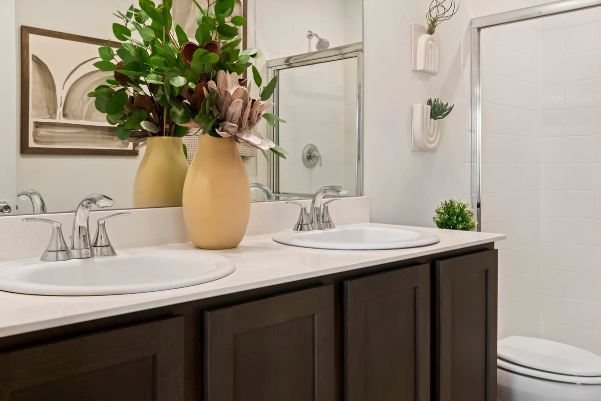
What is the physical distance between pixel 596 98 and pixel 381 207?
1417 mm

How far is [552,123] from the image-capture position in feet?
8.81

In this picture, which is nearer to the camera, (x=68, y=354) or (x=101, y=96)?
(x=68, y=354)

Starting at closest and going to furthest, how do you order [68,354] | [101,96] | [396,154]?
[68,354] < [101,96] < [396,154]

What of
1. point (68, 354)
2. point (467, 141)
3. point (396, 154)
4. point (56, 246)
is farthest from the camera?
point (467, 141)

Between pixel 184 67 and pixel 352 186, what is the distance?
2.80 ft

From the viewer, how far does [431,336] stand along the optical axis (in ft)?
4.28

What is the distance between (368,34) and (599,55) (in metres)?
1.40

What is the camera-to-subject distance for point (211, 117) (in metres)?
1.19

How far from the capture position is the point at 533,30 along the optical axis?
8.79 feet

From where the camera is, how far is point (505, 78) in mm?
2516

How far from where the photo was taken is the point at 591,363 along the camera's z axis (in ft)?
6.14

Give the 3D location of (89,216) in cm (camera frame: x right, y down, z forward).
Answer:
(-47, 4, 117)

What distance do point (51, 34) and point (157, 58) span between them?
0.22 meters

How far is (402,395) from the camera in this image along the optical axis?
121 centimetres

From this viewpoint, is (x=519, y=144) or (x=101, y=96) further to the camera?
(x=519, y=144)

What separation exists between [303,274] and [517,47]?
2136mm

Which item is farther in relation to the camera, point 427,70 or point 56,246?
point 427,70

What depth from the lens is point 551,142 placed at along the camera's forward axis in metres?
2.70

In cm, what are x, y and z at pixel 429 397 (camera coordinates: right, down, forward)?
(32, 49, 129)

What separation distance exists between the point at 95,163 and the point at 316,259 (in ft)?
1.82

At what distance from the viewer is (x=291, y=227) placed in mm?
1615

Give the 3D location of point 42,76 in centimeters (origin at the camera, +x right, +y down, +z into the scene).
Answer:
(-55, -26, 111)
